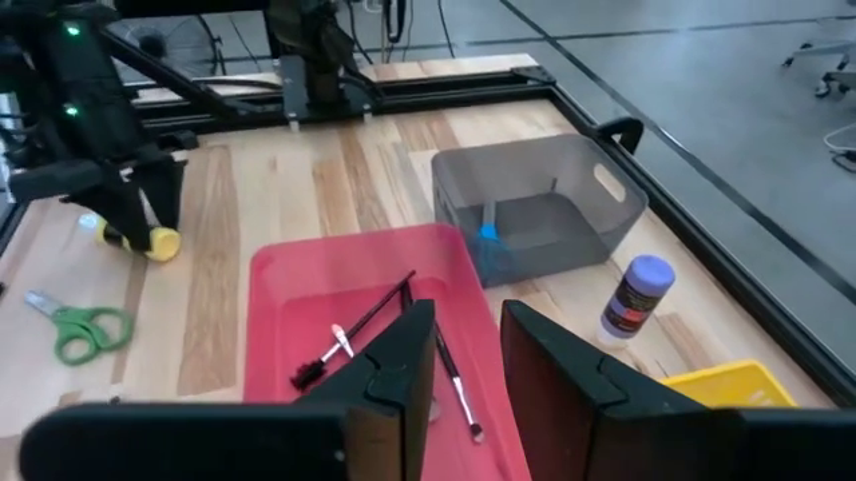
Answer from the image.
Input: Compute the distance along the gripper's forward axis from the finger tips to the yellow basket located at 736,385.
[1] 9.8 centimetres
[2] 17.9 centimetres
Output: [2]
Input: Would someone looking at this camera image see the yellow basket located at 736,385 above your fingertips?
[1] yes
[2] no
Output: [2]
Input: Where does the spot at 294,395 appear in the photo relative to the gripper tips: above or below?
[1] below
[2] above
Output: [1]
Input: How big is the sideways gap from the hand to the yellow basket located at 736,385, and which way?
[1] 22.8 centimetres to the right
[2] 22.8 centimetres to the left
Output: [1]
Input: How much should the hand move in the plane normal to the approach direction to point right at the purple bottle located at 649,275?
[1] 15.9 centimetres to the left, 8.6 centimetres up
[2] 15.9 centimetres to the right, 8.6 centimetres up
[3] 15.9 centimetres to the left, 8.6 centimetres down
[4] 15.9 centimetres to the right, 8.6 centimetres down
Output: [4]
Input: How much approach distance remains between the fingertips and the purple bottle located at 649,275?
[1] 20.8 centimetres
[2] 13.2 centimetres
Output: [1]
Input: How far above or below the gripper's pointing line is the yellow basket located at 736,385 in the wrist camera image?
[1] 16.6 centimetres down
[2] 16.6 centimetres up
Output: [1]
